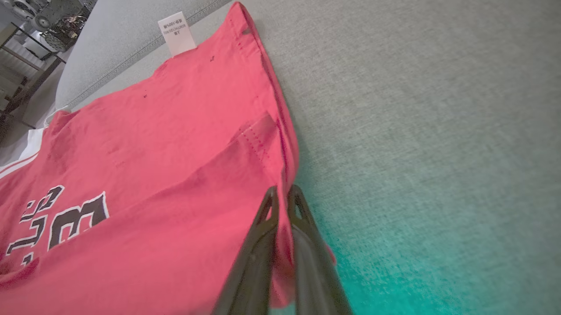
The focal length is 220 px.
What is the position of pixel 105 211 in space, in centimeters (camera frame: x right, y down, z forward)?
(-12.4, 2.6, 15.0)

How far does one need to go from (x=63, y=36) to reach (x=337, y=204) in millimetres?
3553

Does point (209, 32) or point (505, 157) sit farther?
point (209, 32)

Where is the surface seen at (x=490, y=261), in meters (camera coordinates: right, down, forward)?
(0.084, 0.035, 0.083)

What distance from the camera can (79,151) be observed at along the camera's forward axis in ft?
0.65

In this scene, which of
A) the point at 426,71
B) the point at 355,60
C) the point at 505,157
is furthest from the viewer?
the point at 355,60

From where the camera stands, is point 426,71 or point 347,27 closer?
point 426,71

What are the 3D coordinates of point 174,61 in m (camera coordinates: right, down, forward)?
(-0.105, -0.113, 0.211)

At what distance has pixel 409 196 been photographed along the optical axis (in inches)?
3.95

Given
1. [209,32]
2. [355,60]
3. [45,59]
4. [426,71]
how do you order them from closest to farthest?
[426,71], [355,60], [209,32], [45,59]

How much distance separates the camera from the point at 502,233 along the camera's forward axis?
85mm

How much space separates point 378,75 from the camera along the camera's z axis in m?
0.13

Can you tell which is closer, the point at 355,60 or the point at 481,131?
the point at 481,131

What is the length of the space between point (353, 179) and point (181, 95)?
0.16 m

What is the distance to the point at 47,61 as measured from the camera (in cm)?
235.7

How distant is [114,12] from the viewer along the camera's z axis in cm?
51.2

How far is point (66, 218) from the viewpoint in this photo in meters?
0.17

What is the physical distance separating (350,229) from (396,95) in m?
0.08

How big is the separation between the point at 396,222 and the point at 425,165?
0.104 feet

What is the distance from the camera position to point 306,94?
14.3 cm

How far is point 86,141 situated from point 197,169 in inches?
5.86

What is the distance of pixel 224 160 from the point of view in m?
0.12

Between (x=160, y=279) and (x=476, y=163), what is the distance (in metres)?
0.17
